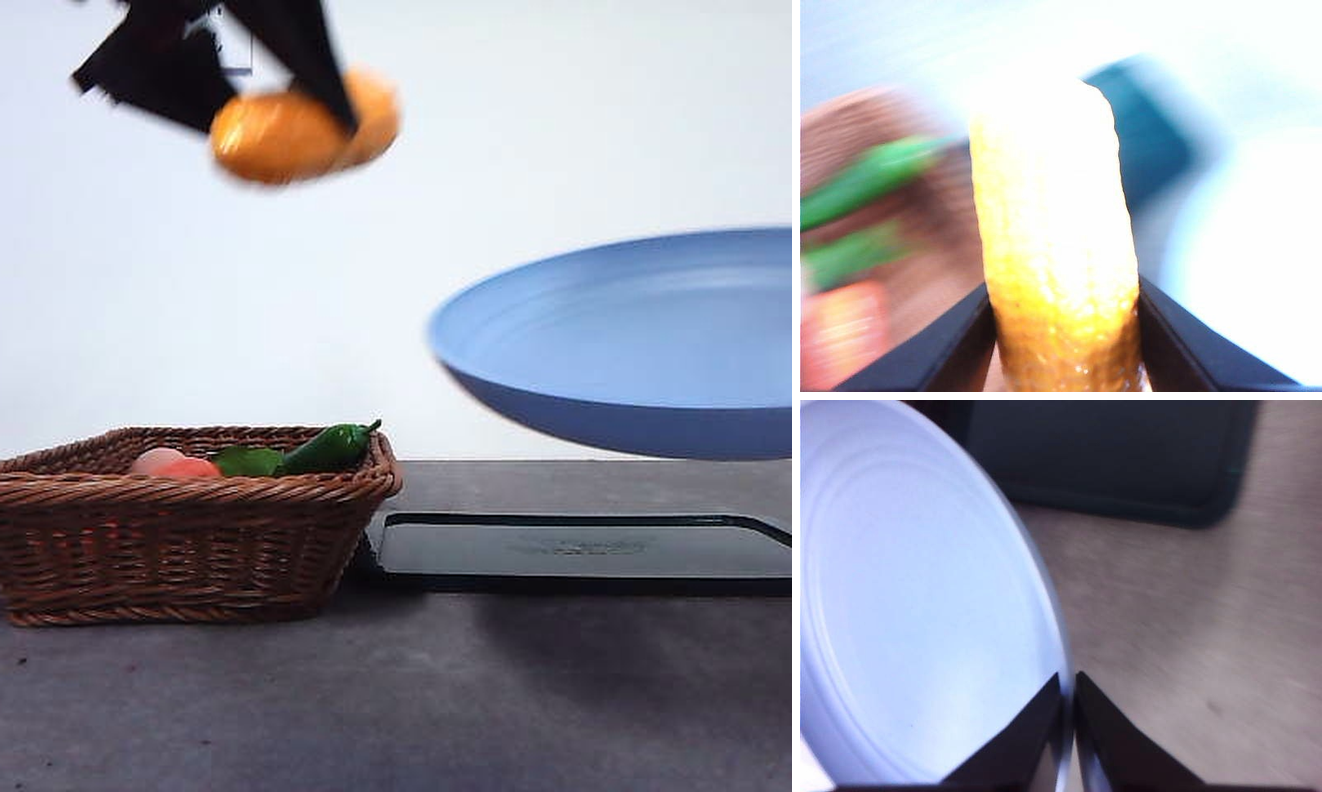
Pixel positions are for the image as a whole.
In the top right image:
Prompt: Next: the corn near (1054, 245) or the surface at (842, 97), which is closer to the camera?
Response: The corn near (1054, 245).

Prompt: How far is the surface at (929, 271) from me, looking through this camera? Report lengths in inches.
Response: About 12 in.

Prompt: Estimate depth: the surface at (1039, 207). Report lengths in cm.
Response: About 9 cm.

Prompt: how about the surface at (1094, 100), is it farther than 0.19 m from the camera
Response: No.

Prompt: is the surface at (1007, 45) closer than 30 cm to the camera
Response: No.

